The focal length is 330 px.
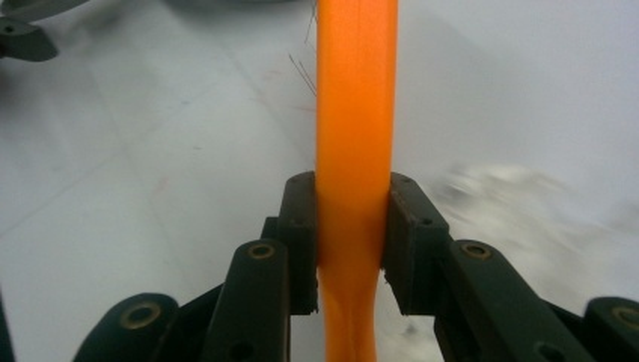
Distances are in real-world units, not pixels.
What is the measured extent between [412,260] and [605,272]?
0.404ft

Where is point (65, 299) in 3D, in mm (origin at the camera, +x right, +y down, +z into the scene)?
(-147, 69, 189)

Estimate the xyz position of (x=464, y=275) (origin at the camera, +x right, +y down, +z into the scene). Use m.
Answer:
(0.028, 0.018, 0.063)

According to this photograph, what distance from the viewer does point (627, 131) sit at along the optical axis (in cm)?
15.7

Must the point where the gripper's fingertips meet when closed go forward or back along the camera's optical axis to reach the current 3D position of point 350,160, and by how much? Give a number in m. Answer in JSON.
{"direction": "back", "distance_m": 0.025}

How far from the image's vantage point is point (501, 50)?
0.183m

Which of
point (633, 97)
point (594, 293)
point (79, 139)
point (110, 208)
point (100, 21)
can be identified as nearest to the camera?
point (594, 293)

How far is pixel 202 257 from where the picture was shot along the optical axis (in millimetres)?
181

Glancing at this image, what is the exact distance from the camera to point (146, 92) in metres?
0.224

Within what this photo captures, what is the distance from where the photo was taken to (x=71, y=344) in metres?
0.180

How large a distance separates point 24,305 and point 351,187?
222 mm

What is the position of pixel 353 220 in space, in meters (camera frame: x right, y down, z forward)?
(0.009, 0.011, 0.090)

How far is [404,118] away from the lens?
0.183 meters

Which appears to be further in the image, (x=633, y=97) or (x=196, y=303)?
(x=633, y=97)

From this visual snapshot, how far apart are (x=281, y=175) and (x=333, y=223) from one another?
100 millimetres

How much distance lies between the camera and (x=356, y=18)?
0.081m

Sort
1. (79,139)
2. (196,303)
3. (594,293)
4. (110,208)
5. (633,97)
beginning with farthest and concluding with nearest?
(79,139), (110,208), (633,97), (594,293), (196,303)

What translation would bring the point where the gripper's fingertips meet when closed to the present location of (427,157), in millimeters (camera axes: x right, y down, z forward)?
(49, -19, 61)

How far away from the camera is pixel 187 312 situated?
6.4 cm

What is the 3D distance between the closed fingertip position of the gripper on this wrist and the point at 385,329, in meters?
0.078

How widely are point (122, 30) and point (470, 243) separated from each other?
0.923 ft

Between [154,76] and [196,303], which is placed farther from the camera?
[154,76]

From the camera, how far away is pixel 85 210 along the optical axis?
205 mm

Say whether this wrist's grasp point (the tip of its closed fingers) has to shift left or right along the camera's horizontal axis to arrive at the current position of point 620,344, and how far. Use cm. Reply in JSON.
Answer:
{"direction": "right", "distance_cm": 3.9}

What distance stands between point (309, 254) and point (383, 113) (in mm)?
41

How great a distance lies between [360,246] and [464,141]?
11.1 centimetres
